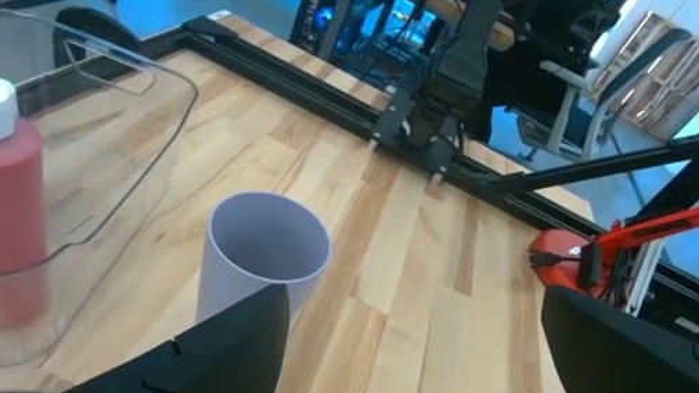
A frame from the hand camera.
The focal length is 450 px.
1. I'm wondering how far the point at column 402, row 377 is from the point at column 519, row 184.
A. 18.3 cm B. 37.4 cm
B
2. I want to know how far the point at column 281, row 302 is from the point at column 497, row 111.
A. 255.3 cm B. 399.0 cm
A
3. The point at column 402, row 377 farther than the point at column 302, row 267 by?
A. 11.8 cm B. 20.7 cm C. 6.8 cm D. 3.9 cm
C
